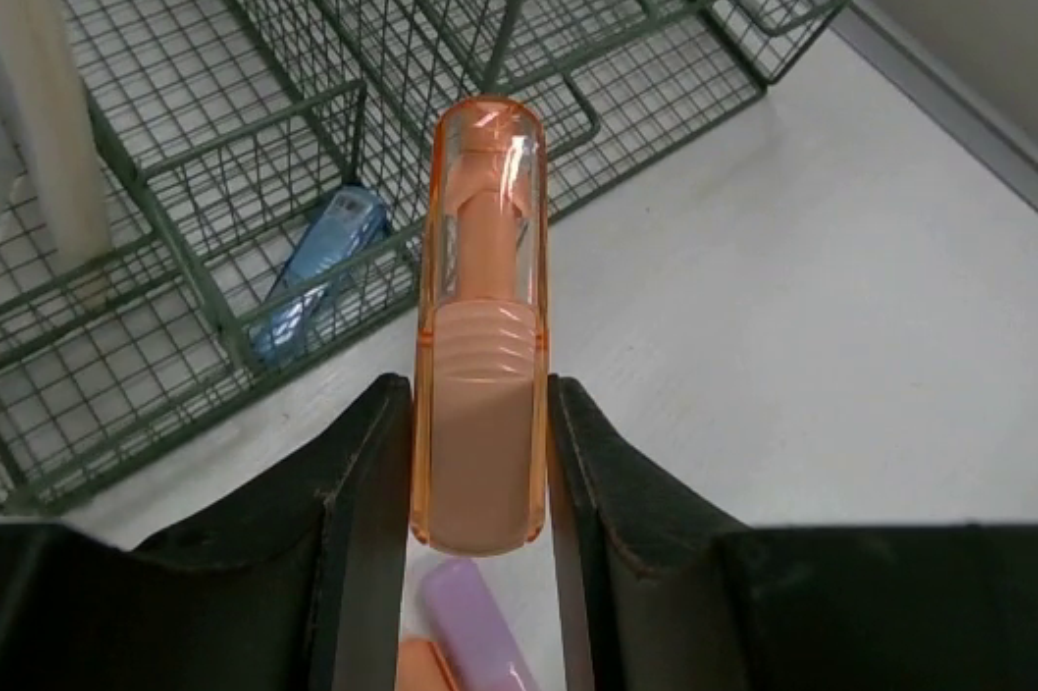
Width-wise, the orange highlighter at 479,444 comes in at 2.3 cm.
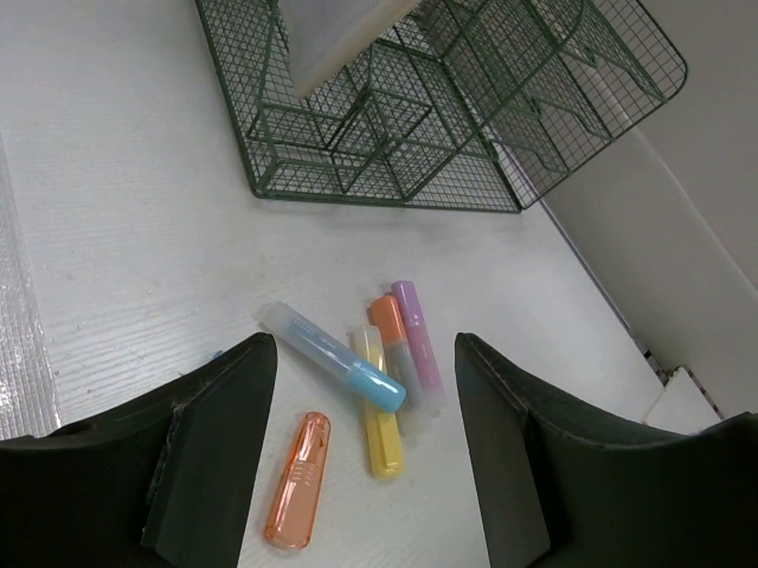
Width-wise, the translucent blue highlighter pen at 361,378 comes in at 2.1 cm.
